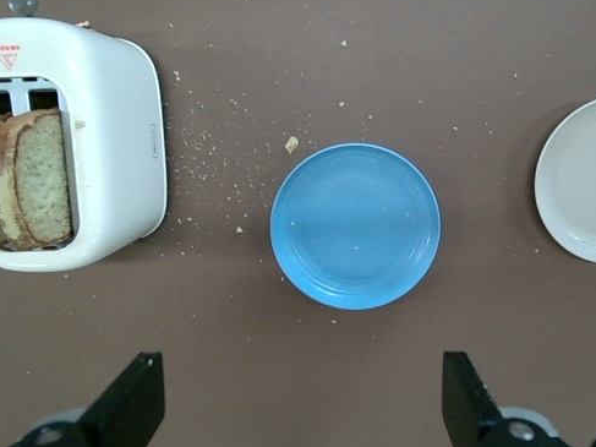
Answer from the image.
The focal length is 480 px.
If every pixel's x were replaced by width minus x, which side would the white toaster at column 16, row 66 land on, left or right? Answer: right
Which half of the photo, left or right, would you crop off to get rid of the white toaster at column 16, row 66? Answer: left
